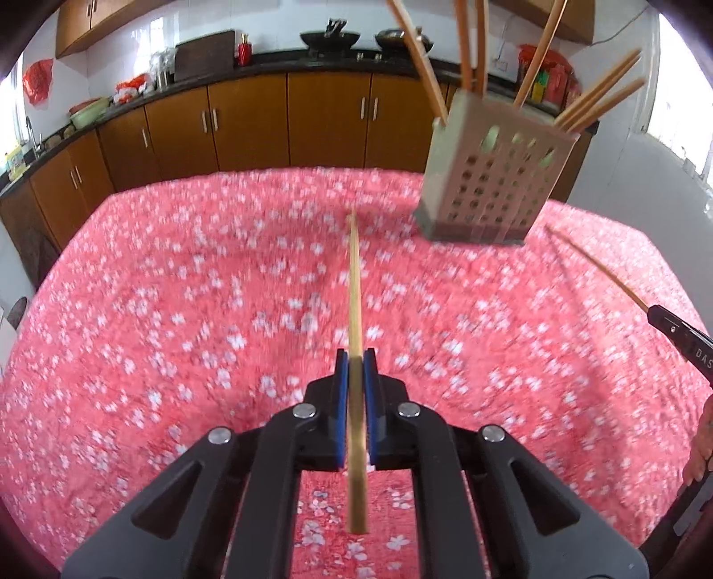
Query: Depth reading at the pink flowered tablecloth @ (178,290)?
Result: 0.189 meters
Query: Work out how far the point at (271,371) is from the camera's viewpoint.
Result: 0.155 meters
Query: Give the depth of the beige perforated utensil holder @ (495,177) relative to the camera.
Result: 0.197 meters
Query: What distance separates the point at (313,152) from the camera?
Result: 1.207 meters
